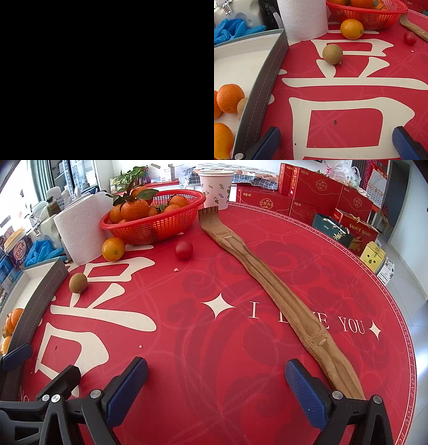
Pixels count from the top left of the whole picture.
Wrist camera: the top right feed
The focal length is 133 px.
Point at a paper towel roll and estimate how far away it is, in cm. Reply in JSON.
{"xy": [301, 10], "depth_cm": 16.3}
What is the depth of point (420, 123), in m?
0.12
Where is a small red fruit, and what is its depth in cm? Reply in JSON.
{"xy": [410, 38], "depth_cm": 18.5}
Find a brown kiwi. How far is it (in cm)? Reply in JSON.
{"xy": [332, 54], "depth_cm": 15.0}
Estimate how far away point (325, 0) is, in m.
0.21
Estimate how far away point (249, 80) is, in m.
0.15
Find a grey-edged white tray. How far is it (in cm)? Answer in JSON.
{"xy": [268, 77], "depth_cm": 13.2}
